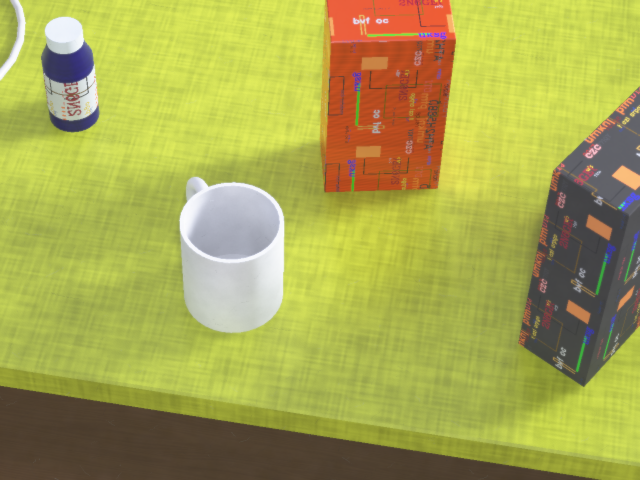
| estimated depth of the spot at pixel (x=589, y=328) | 4.0 feet |
| the box seen at (x=385, y=93) distance from lens | 4.3 feet |
| the bottle seen at (x=69, y=76) distance from viewpoint | 4.5 feet |
| distance from the box seen at (x=385, y=93) to the bottle seen at (x=69, y=76) | 0.9 feet |
